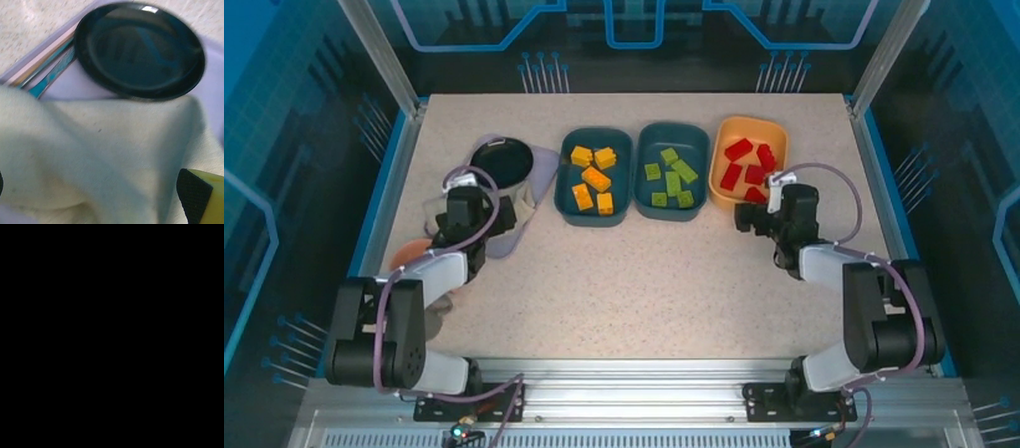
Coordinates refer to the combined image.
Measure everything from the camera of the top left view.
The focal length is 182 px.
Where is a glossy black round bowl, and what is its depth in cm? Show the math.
Pixel: (140, 49)
Edges: (74, 41), (205, 59)
Size in the image = sqrt((205 - 74)**2 + (59 - 41)**2) = 132 px
Actual size ~ 14.6 cm
Depth = focal length * actual size / size in the image = 182 * 14.6 / 132 = 20.1 cm
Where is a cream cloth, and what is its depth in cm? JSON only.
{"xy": [78, 149], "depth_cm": 12.6}
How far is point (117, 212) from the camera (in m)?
0.12
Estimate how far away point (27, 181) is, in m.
0.12
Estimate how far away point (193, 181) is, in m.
0.08
